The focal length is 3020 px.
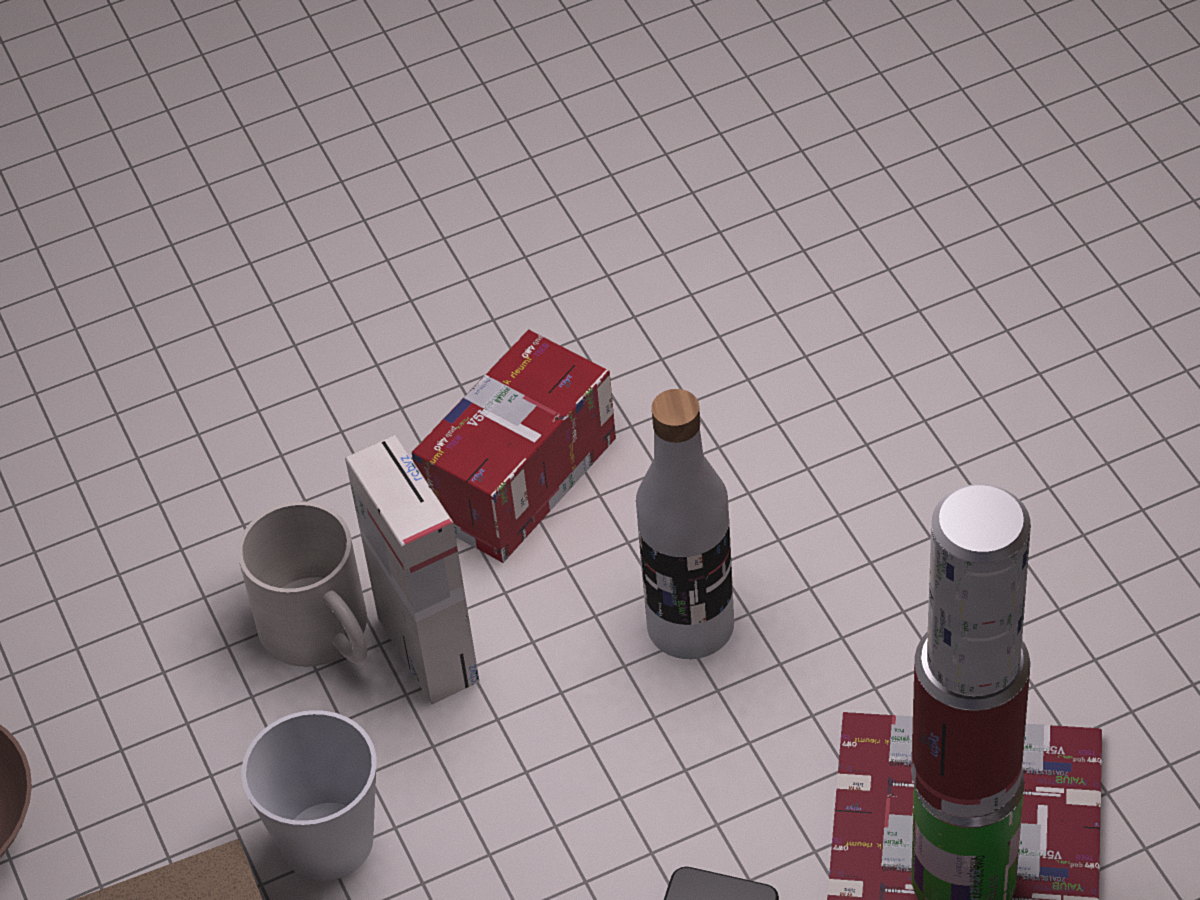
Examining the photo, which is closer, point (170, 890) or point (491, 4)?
point (170, 890)

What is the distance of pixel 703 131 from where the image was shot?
7.758 ft

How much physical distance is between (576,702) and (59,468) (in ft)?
1.43

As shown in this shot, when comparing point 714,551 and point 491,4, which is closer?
point 714,551

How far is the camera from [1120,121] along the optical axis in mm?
2342

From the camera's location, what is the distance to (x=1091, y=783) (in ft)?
6.41

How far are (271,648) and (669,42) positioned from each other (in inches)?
25.76

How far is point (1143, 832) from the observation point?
1.94m

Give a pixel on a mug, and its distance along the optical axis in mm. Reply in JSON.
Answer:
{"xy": [299, 562], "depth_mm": 2093}

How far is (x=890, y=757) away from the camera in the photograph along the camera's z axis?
197.7 centimetres

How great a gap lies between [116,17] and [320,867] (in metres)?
0.86

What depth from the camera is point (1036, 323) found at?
7.275ft

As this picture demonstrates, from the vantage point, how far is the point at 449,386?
2215 millimetres

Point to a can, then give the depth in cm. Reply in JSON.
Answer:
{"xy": [977, 589], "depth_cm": 162.7}

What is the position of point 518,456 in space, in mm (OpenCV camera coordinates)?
(-56, 4, 2070)

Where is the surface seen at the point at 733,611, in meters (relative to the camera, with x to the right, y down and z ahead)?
(0.091, 0.110, 2.052)

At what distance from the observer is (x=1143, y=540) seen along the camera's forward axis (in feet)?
6.84

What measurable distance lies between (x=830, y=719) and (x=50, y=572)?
1.844 feet
